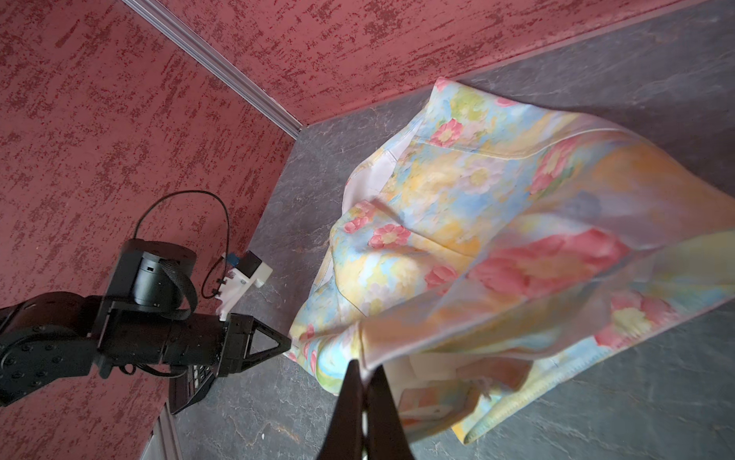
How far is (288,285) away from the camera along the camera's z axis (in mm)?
484

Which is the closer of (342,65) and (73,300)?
(73,300)

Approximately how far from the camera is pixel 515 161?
28.0cm

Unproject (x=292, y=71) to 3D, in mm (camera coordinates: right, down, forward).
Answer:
(-167, -326, 570)

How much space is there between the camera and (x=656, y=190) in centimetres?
16.8

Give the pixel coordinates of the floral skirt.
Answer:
[496, 240]

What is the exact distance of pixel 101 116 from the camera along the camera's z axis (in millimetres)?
500

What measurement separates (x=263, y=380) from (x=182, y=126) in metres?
0.55

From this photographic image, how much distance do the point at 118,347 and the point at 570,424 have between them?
1.323 ft

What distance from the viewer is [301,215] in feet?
1.80

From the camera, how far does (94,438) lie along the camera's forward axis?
0.54 meters

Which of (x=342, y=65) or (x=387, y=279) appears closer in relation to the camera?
(x=387, y=279)

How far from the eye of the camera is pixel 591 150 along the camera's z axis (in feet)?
0.68

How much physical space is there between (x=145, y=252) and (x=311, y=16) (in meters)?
0.41

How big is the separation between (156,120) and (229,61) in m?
0.21

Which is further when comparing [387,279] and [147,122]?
[147,122]

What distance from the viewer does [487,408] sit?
205 millimetres

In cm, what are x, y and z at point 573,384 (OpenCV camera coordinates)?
(15.2, 10.7, 20.0)
